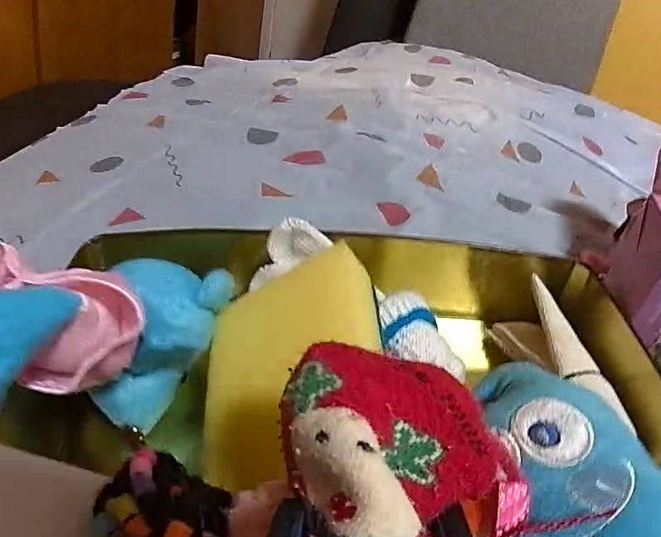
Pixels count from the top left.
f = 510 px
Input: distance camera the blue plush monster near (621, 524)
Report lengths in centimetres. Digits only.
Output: 11.6
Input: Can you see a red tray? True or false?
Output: false
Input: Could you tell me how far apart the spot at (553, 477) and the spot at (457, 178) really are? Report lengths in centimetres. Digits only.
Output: 33.1
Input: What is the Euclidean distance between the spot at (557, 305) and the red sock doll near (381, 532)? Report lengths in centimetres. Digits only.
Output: 22.5
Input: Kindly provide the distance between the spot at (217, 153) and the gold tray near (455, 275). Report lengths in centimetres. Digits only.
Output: 25.9
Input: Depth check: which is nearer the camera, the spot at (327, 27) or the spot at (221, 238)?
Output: spot at (221, 238)
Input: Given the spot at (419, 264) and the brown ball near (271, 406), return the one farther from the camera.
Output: no brown ball visible
